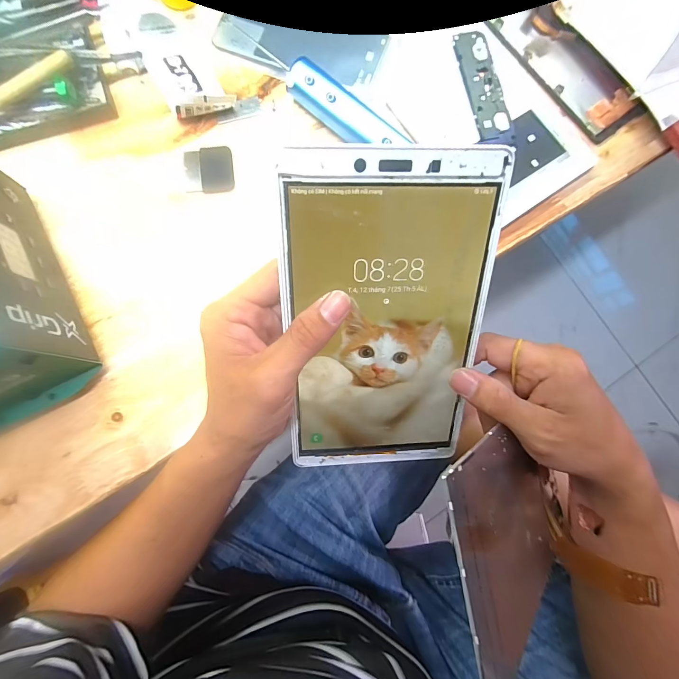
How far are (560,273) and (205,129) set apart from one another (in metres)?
1.008

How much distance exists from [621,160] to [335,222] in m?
0.293

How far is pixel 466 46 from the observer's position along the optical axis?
30.1 centimetres

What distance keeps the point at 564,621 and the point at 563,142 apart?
1.438ft

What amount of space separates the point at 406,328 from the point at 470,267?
5.0 cm

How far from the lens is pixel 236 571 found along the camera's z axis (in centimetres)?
35.3

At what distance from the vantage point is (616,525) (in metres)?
0.229

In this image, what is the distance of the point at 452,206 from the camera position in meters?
0.180

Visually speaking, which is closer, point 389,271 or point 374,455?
point 389,271

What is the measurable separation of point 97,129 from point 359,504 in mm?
423

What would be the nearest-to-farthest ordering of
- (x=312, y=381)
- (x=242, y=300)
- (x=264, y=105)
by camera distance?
(x=242, y=300)
(x=312, y=381)
(x=264, y=105)

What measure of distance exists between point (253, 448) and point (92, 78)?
0.313m

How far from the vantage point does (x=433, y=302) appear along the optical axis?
202 millimetres

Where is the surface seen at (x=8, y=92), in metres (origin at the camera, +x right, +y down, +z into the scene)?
(-0.244, -0.182, 0.253)

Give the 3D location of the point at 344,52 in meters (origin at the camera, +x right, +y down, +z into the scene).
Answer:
(0.005, -0.242, 0.290)

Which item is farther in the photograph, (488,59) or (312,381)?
(488,59)

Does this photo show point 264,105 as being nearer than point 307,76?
No

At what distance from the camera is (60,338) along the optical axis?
209 mm

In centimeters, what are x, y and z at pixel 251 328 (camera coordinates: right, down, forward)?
(-4.9, -0.6, 19.2)

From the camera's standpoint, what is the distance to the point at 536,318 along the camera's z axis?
100.5 centimetres

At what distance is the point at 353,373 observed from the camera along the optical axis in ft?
0.719

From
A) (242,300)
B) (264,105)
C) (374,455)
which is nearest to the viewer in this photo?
(242,300)

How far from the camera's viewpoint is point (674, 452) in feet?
3.050
